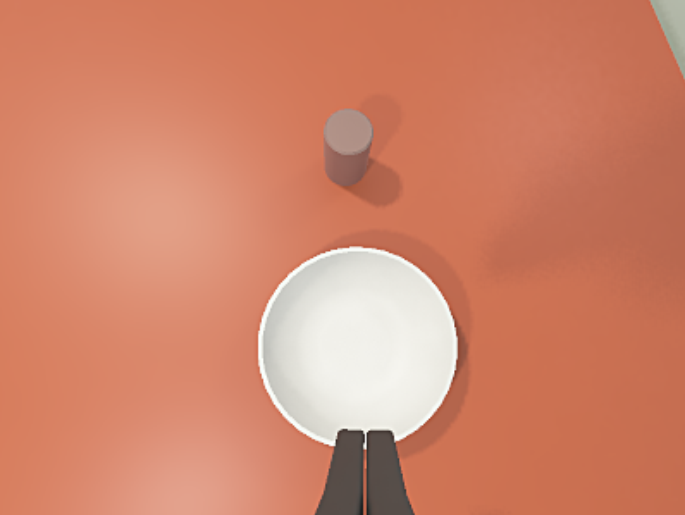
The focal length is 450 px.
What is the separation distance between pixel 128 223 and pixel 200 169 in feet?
0.232

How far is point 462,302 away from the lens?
361 mm

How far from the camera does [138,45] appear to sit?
39.8 centimetres

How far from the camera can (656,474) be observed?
337mm

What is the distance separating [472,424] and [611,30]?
37.7 cm

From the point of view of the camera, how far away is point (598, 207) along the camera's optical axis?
383 mm

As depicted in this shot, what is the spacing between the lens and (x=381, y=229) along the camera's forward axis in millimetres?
371

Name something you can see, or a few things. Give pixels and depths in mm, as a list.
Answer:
- cylinder (346, 145): 320 mm
- bowl (357, 345): 347 mm

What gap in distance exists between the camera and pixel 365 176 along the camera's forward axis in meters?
0.381

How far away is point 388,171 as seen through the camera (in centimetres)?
38.3

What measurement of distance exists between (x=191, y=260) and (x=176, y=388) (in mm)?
98

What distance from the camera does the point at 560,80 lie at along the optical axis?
408mm

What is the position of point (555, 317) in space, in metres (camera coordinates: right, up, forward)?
(0.173, -0.050, 0.361)

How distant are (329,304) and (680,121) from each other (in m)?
0.355

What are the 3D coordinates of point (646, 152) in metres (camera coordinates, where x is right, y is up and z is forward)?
(0.268, 0.092, 0.396)
